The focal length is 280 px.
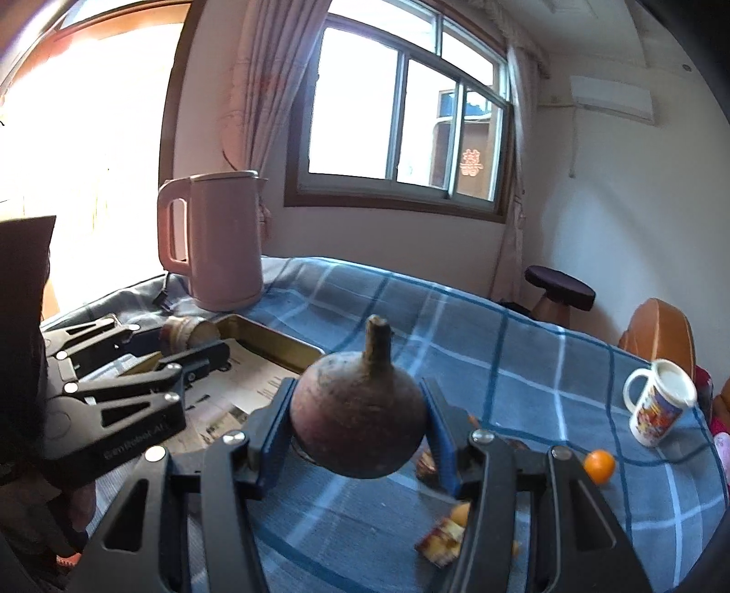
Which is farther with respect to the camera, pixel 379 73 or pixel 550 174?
pixel 550 174

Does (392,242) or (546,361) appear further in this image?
(392,242)

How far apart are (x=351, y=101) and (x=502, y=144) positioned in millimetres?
1427

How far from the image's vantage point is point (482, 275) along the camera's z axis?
219.9 cm

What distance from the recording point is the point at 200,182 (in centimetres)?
34.7

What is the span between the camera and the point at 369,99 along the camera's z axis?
3.869ft

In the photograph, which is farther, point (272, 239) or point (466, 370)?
point (272, 239)

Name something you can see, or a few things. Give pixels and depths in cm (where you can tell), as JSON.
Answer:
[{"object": "round purple stemmed fruit", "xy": [358, 418], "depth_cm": 7.8}, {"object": "printed white mug", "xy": [657, 406]}]

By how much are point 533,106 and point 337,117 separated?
1.829 meters

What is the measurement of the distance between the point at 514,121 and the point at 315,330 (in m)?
2.445

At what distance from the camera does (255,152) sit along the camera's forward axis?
88.0cm

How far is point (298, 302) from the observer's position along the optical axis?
0.463 m

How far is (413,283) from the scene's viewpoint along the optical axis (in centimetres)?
45.8

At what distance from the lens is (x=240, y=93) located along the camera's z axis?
731mm

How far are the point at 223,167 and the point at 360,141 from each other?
74.3 cm

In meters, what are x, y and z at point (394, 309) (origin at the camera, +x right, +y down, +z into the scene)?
(0.060, -0.004, 0.432)

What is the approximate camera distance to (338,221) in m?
1.316

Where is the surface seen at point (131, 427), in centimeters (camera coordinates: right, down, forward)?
(-9.1, 4.6, 7.8)
